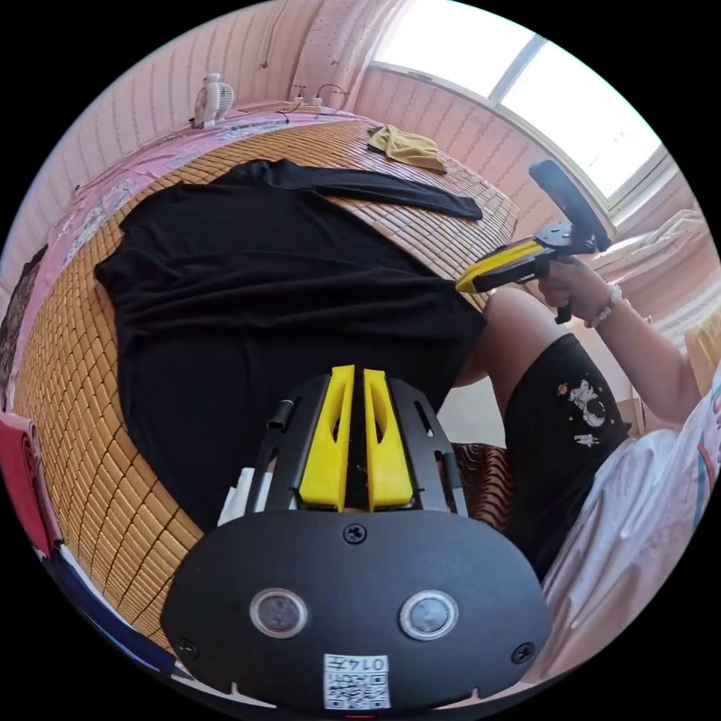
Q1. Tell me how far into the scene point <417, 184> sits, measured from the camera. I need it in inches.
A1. I'd say 14.6 inches.

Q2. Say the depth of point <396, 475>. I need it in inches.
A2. 2.6 inches from the camera.

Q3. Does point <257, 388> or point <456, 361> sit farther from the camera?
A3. I think point <456, 361>.

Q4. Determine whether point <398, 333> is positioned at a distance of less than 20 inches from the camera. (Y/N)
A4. Y.

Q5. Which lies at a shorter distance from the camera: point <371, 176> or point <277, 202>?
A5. I'd say point <277, 202>.

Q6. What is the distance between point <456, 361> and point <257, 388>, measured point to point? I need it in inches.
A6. About 8.9 inches apart.

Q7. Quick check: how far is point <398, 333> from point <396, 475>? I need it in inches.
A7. 7.3 inches

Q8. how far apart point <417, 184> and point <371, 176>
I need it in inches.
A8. About 4.5 inches apart.

